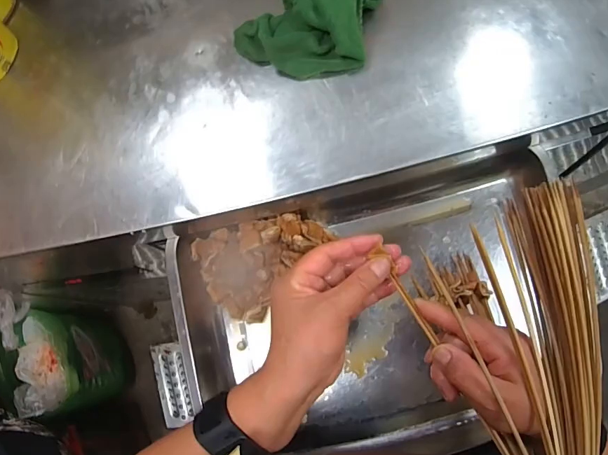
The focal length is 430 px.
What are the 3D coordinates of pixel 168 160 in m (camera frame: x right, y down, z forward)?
(-0.122, -0.058, 0.373)

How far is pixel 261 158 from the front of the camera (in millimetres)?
366

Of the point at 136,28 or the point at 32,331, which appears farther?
the point at 32,331

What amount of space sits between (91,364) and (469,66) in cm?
96.5

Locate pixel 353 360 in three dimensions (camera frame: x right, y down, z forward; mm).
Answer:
(49, 134, 416)

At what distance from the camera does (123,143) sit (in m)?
0.382

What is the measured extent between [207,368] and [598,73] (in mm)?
484

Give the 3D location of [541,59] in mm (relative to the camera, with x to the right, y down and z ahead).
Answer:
(234, -152, 350)

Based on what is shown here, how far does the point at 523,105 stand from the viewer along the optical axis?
34.3 cm

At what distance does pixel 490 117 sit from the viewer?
0.343 metres

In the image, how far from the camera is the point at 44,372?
2.678 ft

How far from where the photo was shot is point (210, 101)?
37.9 centimetres

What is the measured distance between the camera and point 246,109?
37.4 centimetres

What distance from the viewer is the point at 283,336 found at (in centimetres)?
29.6

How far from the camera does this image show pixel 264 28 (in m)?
0.348

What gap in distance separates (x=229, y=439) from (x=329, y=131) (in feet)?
0.859

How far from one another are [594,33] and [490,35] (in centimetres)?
13.4

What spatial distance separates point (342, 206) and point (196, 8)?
0.858ft

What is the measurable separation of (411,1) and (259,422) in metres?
0.401
